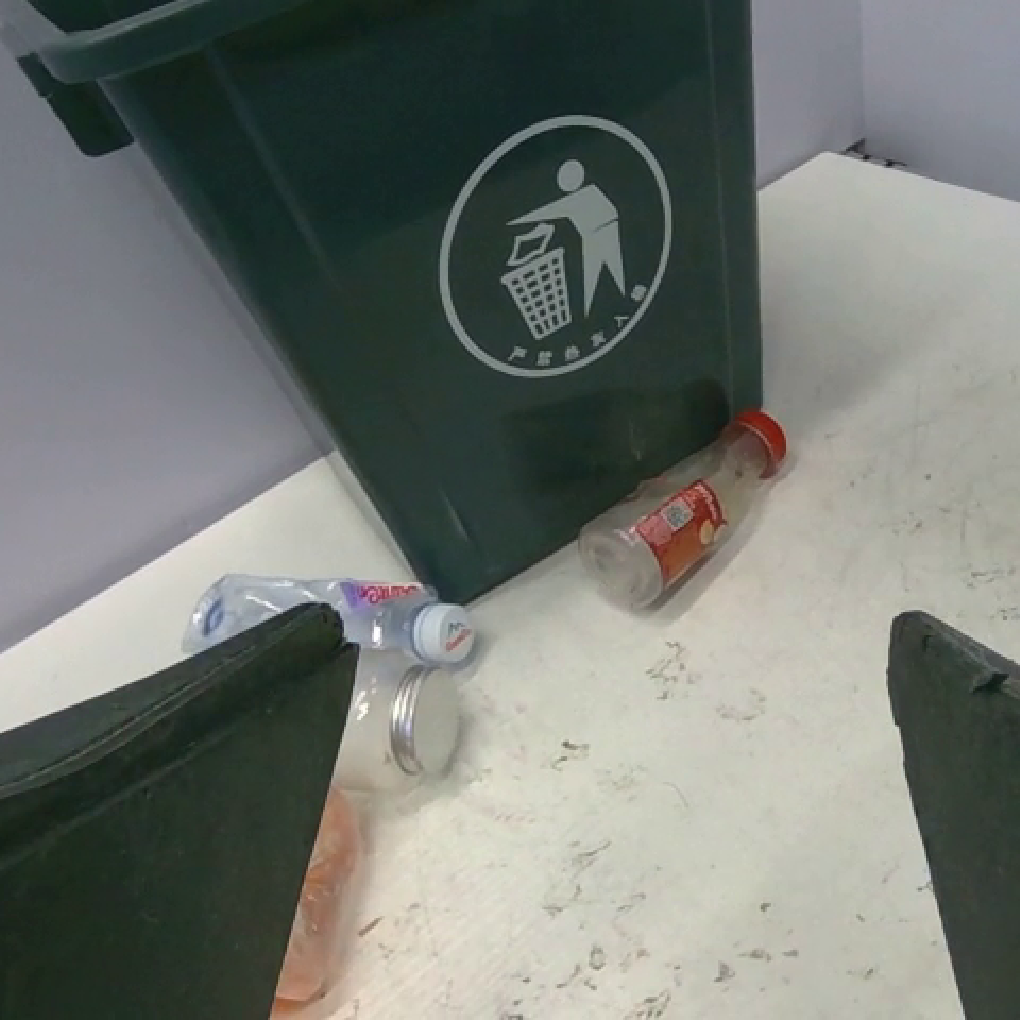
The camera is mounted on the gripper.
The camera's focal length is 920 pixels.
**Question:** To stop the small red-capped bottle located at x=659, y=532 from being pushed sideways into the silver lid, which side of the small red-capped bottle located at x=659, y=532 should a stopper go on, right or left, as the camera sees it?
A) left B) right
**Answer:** A)

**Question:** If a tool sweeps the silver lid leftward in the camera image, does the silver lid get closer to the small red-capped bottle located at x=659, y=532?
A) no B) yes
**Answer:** A)

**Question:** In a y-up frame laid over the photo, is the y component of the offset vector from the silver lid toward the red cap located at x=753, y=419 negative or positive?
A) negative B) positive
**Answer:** B)

